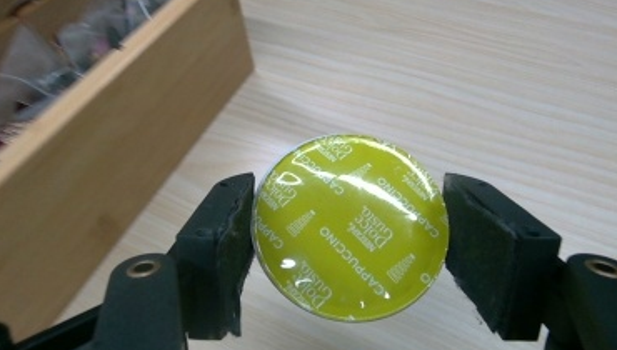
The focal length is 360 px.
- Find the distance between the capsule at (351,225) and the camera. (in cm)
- 8.1 cm
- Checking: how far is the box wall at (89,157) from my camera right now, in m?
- 0.162 m
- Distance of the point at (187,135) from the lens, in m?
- 0.220 m
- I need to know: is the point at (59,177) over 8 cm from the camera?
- yes
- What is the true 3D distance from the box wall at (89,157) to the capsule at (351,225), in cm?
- 13.6 cm
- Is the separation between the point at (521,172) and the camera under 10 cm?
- no
